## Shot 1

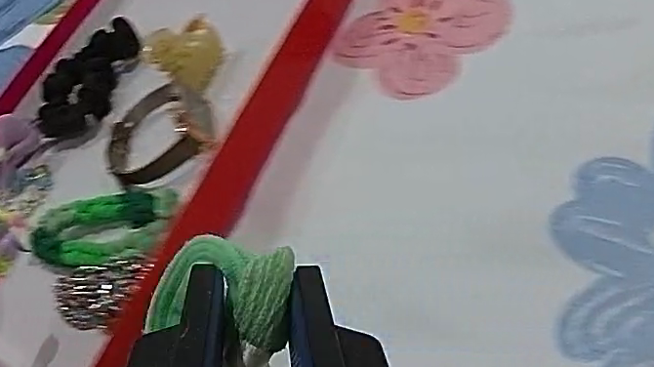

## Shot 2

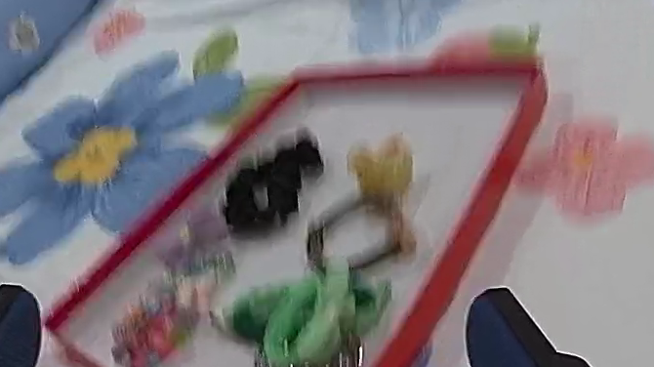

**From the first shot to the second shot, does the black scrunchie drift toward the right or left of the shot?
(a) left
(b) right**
(b) right

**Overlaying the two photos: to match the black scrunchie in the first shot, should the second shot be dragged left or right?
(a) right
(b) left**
(b) left

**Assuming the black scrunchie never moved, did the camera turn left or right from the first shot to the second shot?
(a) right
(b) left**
(b) left

